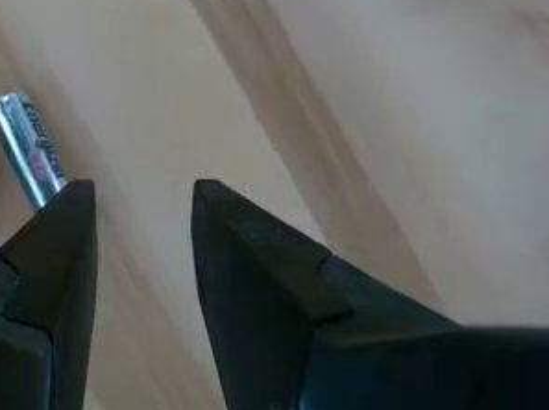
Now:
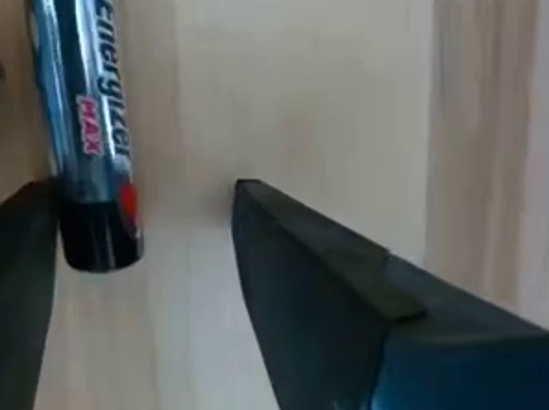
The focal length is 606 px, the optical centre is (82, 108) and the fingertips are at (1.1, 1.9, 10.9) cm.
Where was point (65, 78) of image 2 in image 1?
[20, 147]
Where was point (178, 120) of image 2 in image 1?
[98, 147]
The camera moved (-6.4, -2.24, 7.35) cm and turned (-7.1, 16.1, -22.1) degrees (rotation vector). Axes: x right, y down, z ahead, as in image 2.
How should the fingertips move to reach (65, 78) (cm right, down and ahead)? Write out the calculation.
Same point in image 1: (20, 147)
Lens distortion: small
With the camera's turn undone = (20, 147) rotated by (7.1, -16.1, 22.1) degrees = (-154, 11)
Shift in x = -154 − 65 = -219 px
Pixels from centre = -154 − 82 = -236 px
Depth = (focal length × move right − pixels from centre × move ahead) ÷ shift = (606 × (-6.4) − (-236) × 7.35) ÷ (-219) = (-3878.4 − (-1734.6)) ÷ (-219) = -2143.8 ÷ (-219) = 9.8 cm
Right of the camera = (x − centre x) × depth ÷ focal length = (65 − 82) × 9.8 ÷ 606 = -0.3 cm
Down from the camera = (y − centre y) × depth ÷ focal length = (78 − 108) × 9.8 ÷ 606 = -0.5 cm
From the fingertips = (right, down, depth) − fingertips = (-0.3, -0.5, 9.8) − (1.1, 1.9, 10.9) = (-1.4, -2.4, -1.1) cm
If I closed now, would that point be between the fingertips? no
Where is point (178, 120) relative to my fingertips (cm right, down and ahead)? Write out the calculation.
Same point in image 1: (98, 147)
Lens distortion: small
With the camera's turn undone = (98, 147) rotated by (7.1, -16.1, 22.1) degrees = (-73, 43)
Shift in x = -73 − 178 = -251 px
Pixels from centre = -73 − 82 = -155 px
Depth = (focal length × move right − pixels from centre × move ahead) ÷ shift = (606 × (-6.4) − (-155) × 7.35) ÷ (-251) = (-3878.4 − (-1139.25)) ÷ (-251) = -2739.15 ÷ (-251) = 10.9 cm
Right of the camera = (x − centre x) × depth ÷ focal length = (178 − 82) × 10.9 ÷ 606 = 1.7 cm
Down from the camera = (y − centre y) × depth ÷ focal length = (120 − 108) × 10.9 ÷ 606 = 0.2 cm
From the fingertips = (right, down, depth) − fingertips = (1.7, 0.2, 10.9) − (1.1, 1.9, 10.9) = (0.6, -1.7, 0.0) cm
If I closed now, would that point be between the fingertips? maybe
